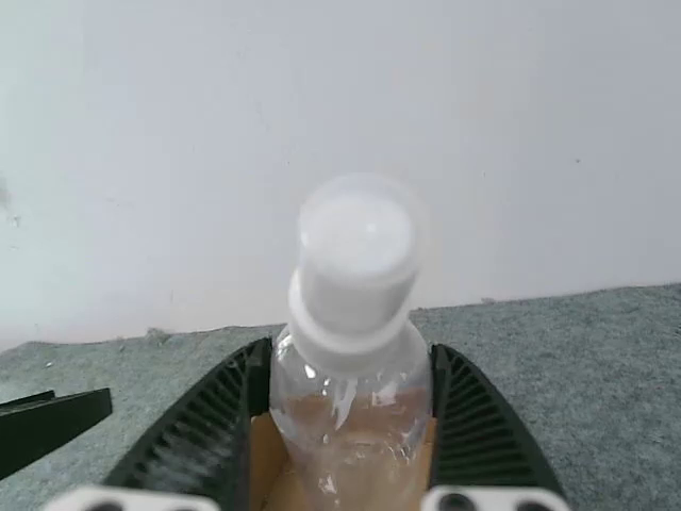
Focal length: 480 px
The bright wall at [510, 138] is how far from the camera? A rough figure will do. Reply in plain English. I'd say 433 mm.
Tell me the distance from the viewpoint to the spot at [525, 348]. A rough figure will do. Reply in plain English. It's 417 mm away.
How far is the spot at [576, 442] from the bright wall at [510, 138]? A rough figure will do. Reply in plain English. They're about 256 mm apart.
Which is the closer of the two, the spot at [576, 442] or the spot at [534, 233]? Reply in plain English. The spot at [576, 442] is nearer.
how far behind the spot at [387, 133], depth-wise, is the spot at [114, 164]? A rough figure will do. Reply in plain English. My estimate is 83 mm.
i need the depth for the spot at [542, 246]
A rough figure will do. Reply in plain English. Roughly 467 mm.
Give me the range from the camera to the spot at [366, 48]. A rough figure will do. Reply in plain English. 429 mm from the camera.
